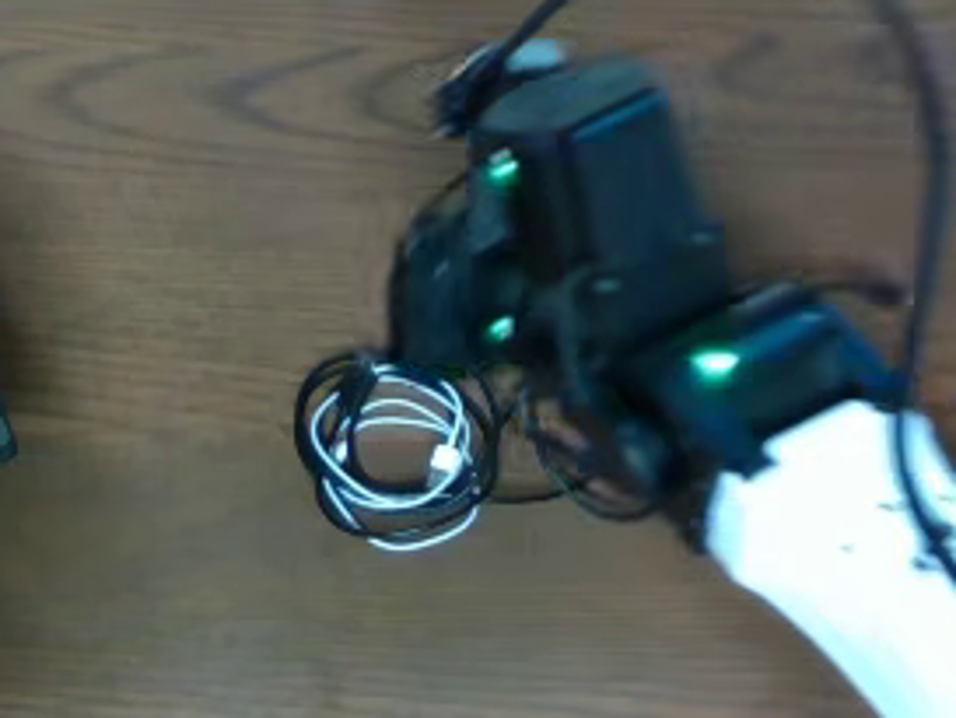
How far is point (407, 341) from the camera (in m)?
0.673
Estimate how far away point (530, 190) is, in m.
0.564
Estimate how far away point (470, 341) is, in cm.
67.3
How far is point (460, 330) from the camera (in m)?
0.677
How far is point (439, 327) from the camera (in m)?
0.676
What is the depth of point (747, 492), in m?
0.503
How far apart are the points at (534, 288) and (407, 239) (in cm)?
6.2
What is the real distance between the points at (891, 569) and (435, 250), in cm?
25.3
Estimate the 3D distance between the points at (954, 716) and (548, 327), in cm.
21.8
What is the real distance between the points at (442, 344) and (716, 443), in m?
0.191
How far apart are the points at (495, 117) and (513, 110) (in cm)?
0.7
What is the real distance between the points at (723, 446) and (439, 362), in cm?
19.4
